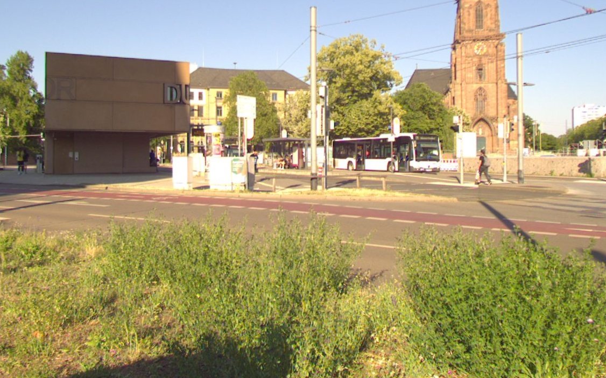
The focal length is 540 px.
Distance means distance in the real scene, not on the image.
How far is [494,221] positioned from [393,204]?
421 cm

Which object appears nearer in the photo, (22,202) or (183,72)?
(22,202)

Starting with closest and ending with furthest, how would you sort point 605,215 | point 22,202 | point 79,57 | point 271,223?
point 271,223 → point 605,215 → point 22,202 → point 79,57

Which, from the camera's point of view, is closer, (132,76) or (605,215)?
(605,215)

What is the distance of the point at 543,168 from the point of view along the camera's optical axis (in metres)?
40.4

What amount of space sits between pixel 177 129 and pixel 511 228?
91.3ft

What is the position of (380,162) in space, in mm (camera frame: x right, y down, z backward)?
(5920, -2046, -41541)

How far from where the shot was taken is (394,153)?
132ft

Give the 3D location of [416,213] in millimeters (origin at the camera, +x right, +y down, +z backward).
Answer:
(2876, 584, -14012)

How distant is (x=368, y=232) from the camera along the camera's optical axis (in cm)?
1053

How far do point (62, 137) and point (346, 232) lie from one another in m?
30.8

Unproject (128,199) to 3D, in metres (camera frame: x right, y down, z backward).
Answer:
(-6.00, 0.33, -18.23)

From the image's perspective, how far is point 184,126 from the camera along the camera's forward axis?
3583 cm

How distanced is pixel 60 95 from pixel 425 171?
24758mm

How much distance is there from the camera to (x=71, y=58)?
107 feet

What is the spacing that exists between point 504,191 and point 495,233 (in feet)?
45.9

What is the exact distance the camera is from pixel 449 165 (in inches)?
2023

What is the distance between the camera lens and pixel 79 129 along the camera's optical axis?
108 ft

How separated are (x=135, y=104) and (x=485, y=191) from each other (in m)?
22.2

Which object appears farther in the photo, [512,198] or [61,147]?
[61,147]

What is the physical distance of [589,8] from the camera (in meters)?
15.1

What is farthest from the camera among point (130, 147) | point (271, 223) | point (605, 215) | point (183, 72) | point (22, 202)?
point (130, 147)

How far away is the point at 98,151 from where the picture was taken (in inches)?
1449
